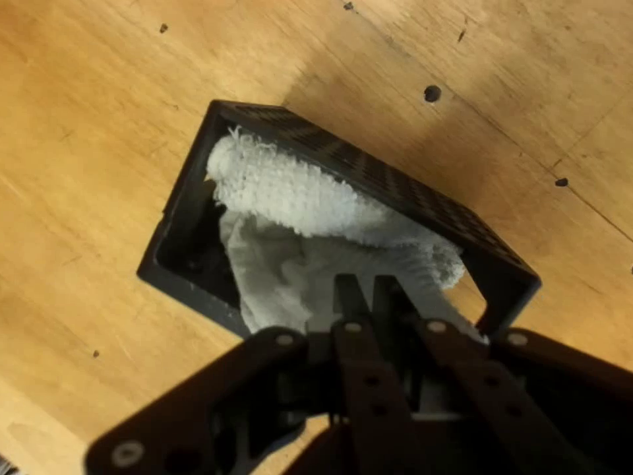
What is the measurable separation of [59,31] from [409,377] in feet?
1.020

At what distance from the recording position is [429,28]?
0.280m

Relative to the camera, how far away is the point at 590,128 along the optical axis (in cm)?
28.4

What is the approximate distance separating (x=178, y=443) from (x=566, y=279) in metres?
0.284

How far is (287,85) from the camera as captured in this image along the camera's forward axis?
29.7 cm

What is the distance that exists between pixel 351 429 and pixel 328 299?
3.63 inches

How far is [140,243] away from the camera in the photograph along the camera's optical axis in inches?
13.28

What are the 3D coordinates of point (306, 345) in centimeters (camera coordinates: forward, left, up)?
(12.0, 0.3, -2.7)

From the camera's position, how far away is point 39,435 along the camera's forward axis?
39.4 cm

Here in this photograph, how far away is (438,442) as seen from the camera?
9.1cm

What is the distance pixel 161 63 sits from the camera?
0.303m

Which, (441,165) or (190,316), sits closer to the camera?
(441,165)

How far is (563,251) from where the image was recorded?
11.93 inches

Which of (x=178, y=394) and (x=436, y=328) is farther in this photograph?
(x=436, y=328)

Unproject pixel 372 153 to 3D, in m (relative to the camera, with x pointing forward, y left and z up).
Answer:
(0.301, -0.034, 0.052)

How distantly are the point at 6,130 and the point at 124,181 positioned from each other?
0.094 meters

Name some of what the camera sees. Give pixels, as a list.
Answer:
- black box (397, 190)
- white towel (311, 224)
